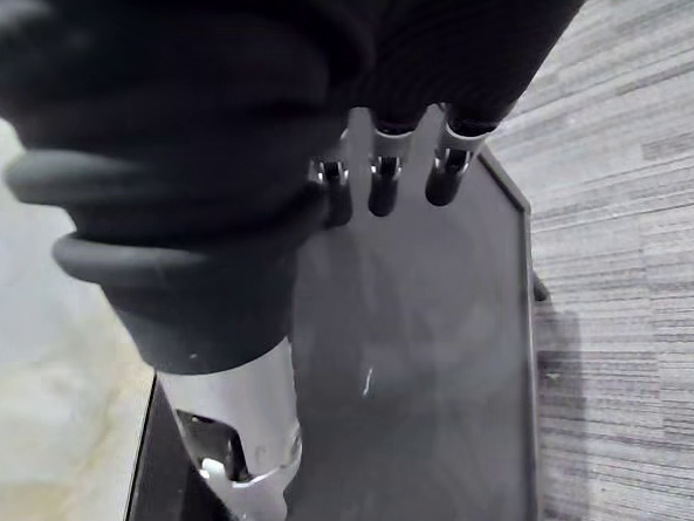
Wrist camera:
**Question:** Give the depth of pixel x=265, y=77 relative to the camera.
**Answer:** ~4.7 centimeters.

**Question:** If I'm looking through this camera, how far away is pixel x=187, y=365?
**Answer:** ~6.5 centimeters.

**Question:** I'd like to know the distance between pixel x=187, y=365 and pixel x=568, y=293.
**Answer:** ~64.5 centimeters.

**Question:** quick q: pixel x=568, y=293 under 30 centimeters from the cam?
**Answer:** No.

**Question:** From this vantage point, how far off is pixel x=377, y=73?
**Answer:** ~7.1 centimeters.

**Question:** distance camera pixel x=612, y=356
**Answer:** ~52.3 centimeters.

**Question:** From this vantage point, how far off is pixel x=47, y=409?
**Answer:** ~10.4 centimeters.

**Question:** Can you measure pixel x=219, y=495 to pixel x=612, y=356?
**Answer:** ~61.0 centimeters.

